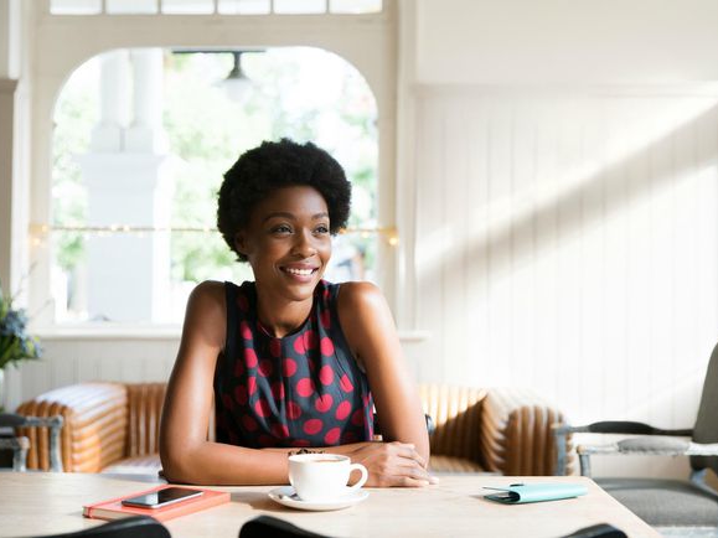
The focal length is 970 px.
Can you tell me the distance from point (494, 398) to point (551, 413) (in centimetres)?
46

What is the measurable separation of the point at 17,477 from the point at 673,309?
328cm

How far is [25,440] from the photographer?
9.10 ft

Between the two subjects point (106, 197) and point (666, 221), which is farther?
point (106, 197)

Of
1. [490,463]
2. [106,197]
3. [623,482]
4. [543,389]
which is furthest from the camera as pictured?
[106,197]

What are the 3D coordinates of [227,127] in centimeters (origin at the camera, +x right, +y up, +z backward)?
(-108, 117, -802)

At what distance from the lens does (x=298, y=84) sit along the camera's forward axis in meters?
6.87

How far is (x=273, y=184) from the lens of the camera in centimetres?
199

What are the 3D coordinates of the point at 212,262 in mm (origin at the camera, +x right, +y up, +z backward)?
(-1237, 58, -8219)

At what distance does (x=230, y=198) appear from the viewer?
205cm

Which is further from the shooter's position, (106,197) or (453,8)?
(106,197)

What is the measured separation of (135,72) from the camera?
511 centimetres

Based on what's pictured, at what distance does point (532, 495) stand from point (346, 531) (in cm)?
35

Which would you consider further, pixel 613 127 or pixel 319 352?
pixel 613 127

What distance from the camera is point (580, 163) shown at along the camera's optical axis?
4361 mm

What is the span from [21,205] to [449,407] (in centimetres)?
214

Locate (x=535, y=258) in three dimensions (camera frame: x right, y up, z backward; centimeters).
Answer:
(79, 5, -436)

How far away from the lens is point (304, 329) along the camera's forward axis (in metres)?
2.01

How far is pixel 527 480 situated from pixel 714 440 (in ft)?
5.21

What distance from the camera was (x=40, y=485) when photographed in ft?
5.48

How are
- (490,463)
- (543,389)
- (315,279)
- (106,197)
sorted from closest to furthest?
(315,279) < (490,463) < (543,389) < (106,197)

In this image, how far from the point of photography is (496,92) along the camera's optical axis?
4.36 m

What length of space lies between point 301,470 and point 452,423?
105 inches
